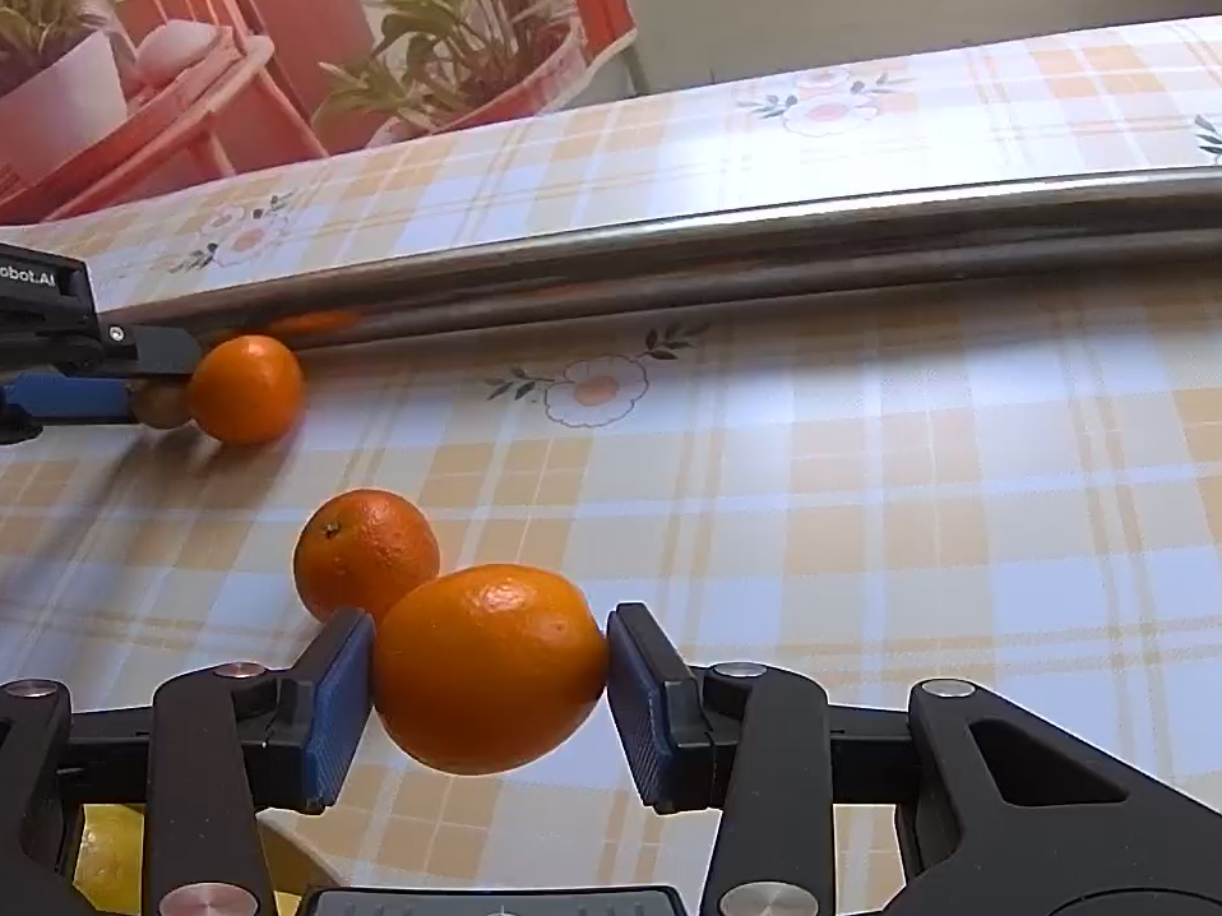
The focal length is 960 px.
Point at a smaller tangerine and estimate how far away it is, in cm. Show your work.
Pixel: (248, 379)
Endpoints: (244, 336), (244, 444)
Size in pixels = 444 - 336 = 108 px
Physical size ≈ 3.6 cm
Depth = focal length * physical size / size in pixels = 960 * 3.6 / 108 = 32.0 cm
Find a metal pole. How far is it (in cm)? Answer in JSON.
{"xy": [1147, 217], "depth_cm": 21.6}
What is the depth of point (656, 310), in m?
0.296
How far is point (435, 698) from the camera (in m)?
0.119
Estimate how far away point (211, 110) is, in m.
0.826
